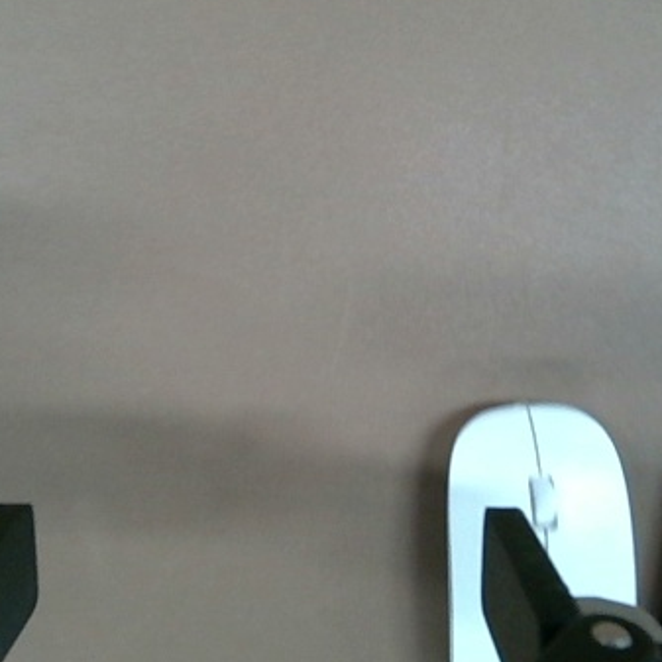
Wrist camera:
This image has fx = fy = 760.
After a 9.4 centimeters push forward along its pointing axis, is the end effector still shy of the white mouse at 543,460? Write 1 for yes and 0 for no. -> 0
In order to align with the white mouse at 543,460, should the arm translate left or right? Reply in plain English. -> To bring the tool in line with the white mouse at 543,460, nudge it right.
